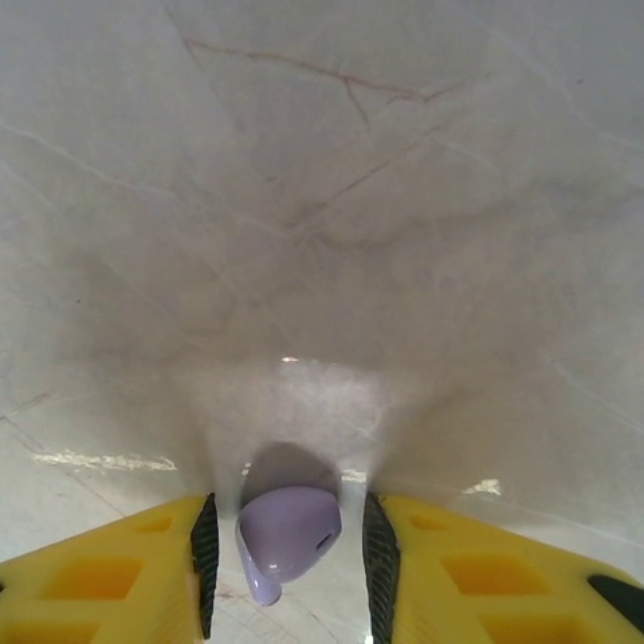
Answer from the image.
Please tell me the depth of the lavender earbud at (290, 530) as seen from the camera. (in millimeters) Approx. 87 millimeters
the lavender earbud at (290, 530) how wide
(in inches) Approx. 0.6 inches
